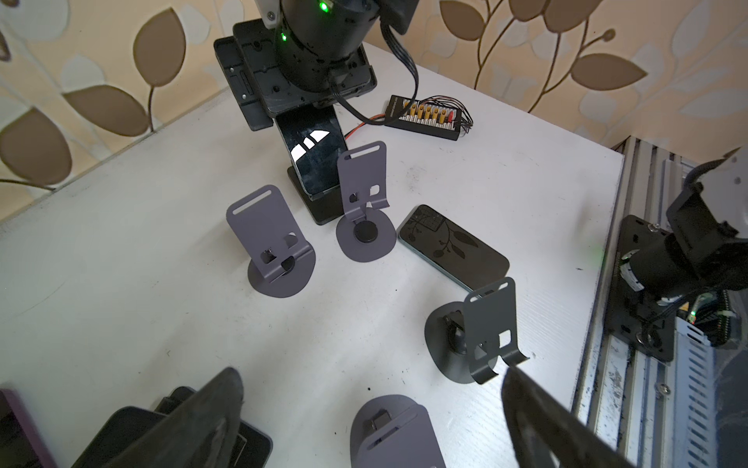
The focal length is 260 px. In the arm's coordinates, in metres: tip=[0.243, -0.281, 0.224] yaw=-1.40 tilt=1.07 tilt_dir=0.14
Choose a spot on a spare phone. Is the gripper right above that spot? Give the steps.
Spare phone: at (453, 247)
Where the gripper would land: (361, 409)
Offset right in the picture ~ 0.123 m
Offset up in the picture ~ 0.177 m
Picture right, in the arm's axes = (cos(yaw), sin(yaw)) = (cos(-1.40), sin(-1.40)) = (0.170, -0.985)
Picture up, in the arm's axes = (-sin(yaw), cos(yaw)) = (0.985, 0.170)
Move = offset right * picture right + offset up * picture up = 0.123 * (0.170, -0.985) + 0.177 * (0.985, 0.170) = (0.195, -0.091) m
Goal = tip + move = (0.243, -0.281) + (0.195, -0.091) = (0.438, -0.372) m
Distance to move = sqrt(0.195**2 + (-0.091)**2) = 0.215 m
Lined up (within 0.02 m)? 0.215 >= 0.02, so no
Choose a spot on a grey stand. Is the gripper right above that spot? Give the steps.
Grey stand: at (362, 190)
Where the gripper would land: (361, 409)
Offset right in the picture ~ -0.005 m
Offset up in the picture ~ 0.204 m
Picture right, in the arm's axes = (cos(yaw), sin(yaw)) = (cos(-1.40), sin(-1.40)) = (0.170, -0.985)
Picture up, in the arm's axes = (-sin(yaw), cos(yaw)) = (0.985, 0.170)
Move = offset right * picture right + offset up * picture up = -0.005 * (0.170, -0.985) + 0.204 * (0.985, 0.170) = (0.200, 0.040) m
Goal = tip + move = (0.243, -0.281) + (0.200, 0.040) = (0.443, -0.241) m
Distance to move = sqrt(0.200**2 + 0.040**2) = 0.204 m
Lined up (within 0.02 m)? 0.204 >= 0.02, so no
